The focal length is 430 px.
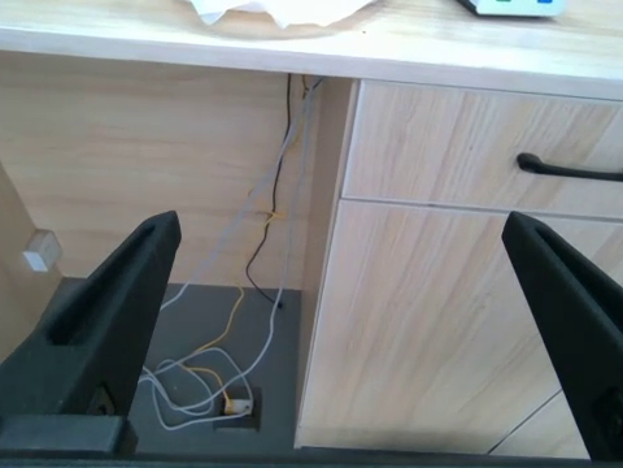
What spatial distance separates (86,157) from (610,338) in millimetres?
1106

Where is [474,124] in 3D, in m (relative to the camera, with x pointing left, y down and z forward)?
(-0.141, -0.094, 0.382)

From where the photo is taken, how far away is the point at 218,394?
1.103 m

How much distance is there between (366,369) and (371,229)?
0.320 meters

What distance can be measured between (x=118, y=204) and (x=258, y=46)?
88.7 cm

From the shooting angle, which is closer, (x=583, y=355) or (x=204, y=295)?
(x=583, y=355)

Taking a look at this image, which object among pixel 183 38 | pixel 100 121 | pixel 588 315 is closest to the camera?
pixel 588 315

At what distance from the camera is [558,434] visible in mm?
877

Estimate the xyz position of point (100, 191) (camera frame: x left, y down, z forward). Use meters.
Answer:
(0.514, -0.102, 1.079)

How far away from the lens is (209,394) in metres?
1.103

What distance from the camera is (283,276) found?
127.8 cm

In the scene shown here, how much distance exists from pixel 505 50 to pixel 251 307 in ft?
3.347

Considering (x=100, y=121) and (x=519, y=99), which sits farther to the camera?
(x=100, y=121)

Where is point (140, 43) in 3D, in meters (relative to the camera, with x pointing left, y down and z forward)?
(0.130, -0.145, 0.340)

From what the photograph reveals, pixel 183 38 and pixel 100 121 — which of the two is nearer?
pixel 183 38

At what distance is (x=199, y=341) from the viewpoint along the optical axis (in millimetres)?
1195

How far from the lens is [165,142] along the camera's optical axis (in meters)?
0.972

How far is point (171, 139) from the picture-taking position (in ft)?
3.168

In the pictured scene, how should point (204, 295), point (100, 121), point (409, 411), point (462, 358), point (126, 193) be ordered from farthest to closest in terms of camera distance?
point (204, 295), point (126, 193), point (100, 121), point (409, 411), point (462, 358)

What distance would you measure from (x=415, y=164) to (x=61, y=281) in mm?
1222

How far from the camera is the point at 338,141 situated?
0.446 m

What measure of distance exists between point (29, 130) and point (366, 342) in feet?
2.814

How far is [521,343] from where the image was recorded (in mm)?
633
